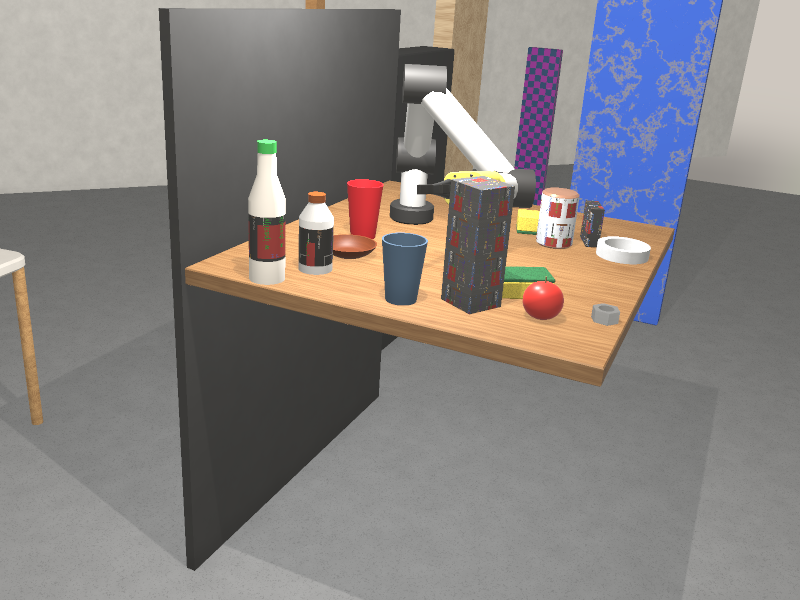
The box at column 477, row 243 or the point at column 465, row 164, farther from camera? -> The point at column 465, row 164 is more distant.
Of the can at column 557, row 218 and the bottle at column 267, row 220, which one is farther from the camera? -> That's the can.
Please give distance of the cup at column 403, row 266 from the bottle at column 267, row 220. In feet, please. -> Estimated: 0.8 feet.
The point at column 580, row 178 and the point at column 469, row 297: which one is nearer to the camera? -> The point at column 469, row 297 sits closer.
